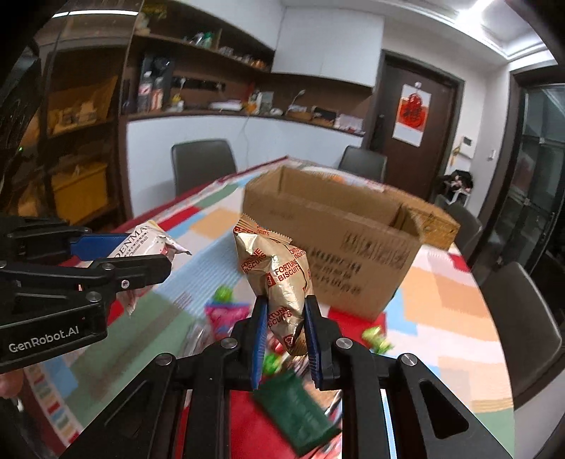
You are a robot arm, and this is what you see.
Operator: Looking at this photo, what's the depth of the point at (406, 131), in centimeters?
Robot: approximately 187.6cm
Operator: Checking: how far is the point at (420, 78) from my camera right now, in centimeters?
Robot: approximately 150.0cm
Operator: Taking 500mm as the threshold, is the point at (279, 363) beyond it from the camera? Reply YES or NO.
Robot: NO
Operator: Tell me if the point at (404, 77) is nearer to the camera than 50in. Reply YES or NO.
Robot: NO
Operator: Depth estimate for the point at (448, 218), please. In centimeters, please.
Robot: approximately 52.9cm
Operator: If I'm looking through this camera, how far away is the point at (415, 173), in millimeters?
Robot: approximately 2048mm
